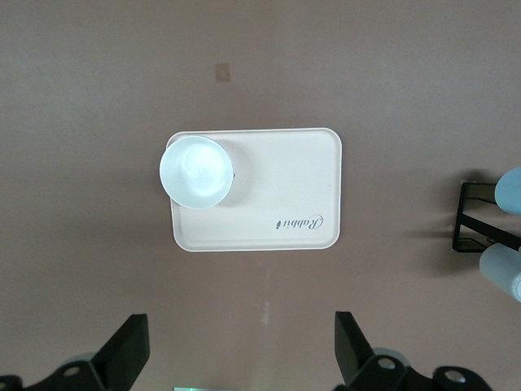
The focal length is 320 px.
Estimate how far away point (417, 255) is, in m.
0.596
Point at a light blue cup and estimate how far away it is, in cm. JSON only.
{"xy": [509, 185], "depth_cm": 45.9}
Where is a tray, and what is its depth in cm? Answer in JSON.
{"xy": [281, 205], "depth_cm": 57.7}
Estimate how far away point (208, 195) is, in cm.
55.3
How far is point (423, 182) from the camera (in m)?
0.566
